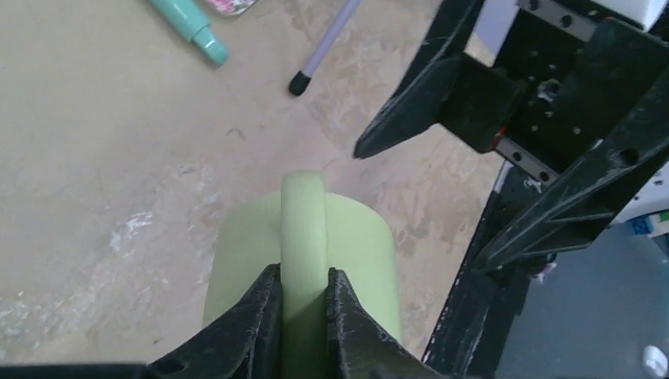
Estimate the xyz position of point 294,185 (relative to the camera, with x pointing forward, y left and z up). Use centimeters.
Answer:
(13.4, 1.2, 0.1)

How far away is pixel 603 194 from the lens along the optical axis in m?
0.222

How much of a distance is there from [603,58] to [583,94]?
19 mm

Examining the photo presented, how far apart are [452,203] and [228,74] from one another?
34.8 centimetres

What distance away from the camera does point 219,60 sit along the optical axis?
0.467 metres

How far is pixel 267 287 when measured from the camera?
0.116 meters

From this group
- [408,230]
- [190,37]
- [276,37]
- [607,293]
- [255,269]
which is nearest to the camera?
[255,269]

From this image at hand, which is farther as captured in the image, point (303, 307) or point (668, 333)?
point (668, 333)

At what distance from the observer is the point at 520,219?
207 mm

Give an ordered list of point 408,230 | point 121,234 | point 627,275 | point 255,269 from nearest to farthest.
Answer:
point 255,269
point 121,234
point 408,230
point 627,275

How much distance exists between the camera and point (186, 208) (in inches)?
16.64

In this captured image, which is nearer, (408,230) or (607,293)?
(408,230)

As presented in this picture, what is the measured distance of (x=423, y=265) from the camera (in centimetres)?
57.2

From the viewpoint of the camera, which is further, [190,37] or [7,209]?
[190,37]

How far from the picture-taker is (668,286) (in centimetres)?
91.3

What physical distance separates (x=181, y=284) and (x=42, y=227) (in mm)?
121

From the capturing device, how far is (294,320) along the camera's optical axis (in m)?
0.117

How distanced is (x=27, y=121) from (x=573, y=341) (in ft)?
2.510

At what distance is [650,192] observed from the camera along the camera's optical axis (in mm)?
509

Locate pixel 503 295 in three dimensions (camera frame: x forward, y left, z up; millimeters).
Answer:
(630, -239, -151)

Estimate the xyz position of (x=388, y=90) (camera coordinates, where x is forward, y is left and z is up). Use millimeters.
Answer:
(620, -74, 136)

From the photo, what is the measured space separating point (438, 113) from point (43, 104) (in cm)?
32.9

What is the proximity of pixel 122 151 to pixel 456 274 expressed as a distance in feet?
1.418
